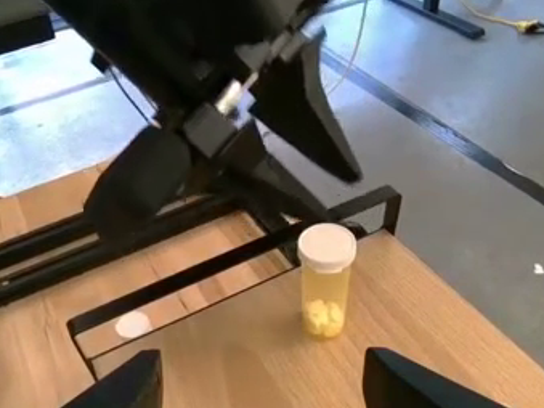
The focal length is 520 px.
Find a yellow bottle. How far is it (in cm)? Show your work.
Position in the image: (323, 280)
Edges: (300, 281), (349, 281)
Apparent size = 349 - 300 = 49 px
Actual size ≈ 2.3 cm
Distance from the camera = focal length · actual size / apparent size = 520 · 2.3 / 49 = 24.4 cm
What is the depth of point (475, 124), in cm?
207.7
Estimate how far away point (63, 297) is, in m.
0.523
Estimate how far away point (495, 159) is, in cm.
191.9
